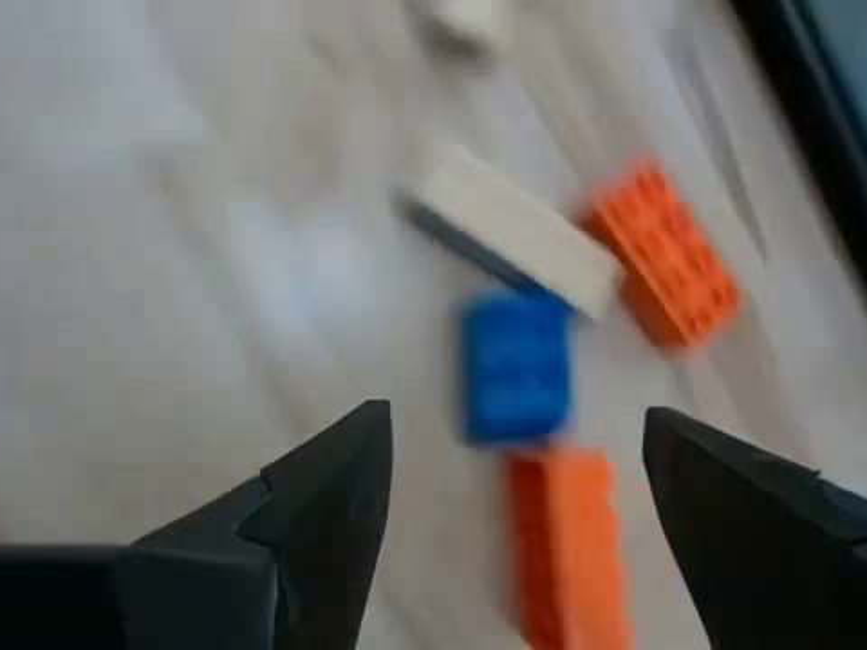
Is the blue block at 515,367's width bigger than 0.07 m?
no
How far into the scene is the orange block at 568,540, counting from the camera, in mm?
175 mm
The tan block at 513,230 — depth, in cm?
19.0 cm
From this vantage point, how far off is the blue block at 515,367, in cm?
18.5 cm
